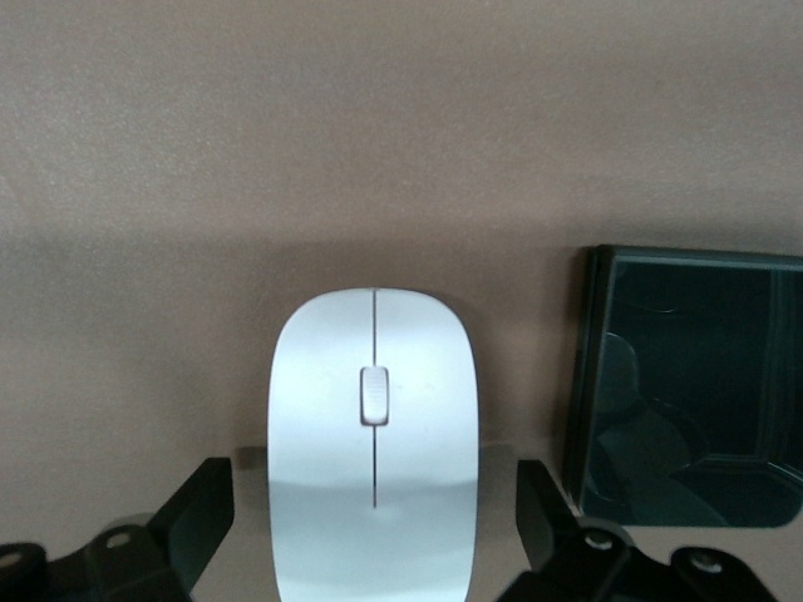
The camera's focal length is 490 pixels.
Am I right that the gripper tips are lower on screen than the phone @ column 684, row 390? Yes.
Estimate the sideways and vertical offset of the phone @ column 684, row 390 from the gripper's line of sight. Translate 9.0 cm right and 4.0 cm up.
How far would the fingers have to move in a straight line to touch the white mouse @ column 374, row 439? Approximately 4.9 cm.
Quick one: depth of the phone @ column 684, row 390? The camera is 13.8 cm from the phone @ column 684, row 390.
